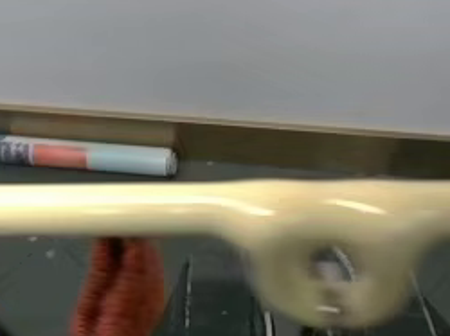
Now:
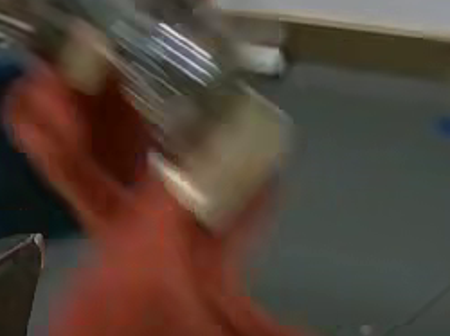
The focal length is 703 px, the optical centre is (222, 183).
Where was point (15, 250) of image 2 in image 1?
on the gripper
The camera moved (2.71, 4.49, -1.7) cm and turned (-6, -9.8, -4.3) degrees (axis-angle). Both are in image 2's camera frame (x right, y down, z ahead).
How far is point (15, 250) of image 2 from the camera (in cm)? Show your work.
Same point in image 1: it moves with the camera, so can't triangulate
Depth by eye ~ 9.8 cm
